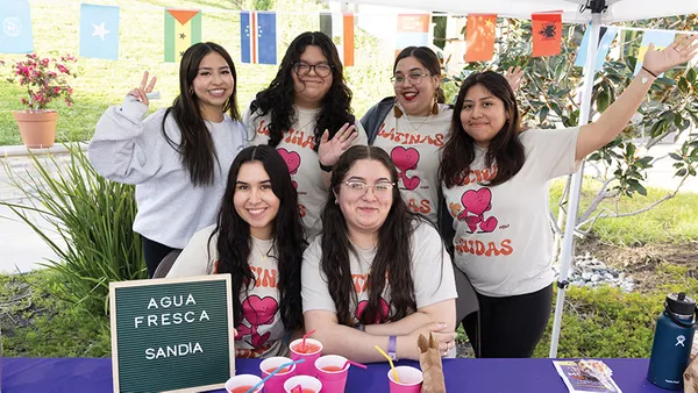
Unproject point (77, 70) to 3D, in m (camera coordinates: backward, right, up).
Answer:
(-11.06, -5.70, 2.65)

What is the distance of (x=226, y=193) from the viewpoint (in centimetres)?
183

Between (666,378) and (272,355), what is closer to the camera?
(666,378)

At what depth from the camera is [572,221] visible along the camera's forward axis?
2.70m

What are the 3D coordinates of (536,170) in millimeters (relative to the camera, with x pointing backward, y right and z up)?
(-2064, 735, 102)

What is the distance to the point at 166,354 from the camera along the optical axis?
139 cm

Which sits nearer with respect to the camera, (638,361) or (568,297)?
(638,361)

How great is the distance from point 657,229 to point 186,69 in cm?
540

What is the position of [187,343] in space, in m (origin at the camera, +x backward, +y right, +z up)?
(-1.41, -0.43, -0.39)

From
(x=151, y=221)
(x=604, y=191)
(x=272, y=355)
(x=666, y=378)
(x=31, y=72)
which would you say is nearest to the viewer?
(x=666, y=378)

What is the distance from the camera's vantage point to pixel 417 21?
2900 mm

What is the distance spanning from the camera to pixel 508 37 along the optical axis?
14.6 ft

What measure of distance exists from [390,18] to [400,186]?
1214 millimetres

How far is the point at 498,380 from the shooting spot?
145 centimetres

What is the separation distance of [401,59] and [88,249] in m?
2.36

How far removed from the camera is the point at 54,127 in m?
7.29

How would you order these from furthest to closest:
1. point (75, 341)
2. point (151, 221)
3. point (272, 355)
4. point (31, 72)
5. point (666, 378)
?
point (31, 72) → point (75, 341) → point (151, 221) → point (272, 355) → point (666, 378)

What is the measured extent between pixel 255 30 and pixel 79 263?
1.96 meters

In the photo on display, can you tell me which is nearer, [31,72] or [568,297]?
[568,297]

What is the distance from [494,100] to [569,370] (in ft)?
3.42

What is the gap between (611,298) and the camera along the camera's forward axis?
13.8ft

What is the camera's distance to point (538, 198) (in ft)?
6.82

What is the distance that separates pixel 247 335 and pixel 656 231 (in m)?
5.30
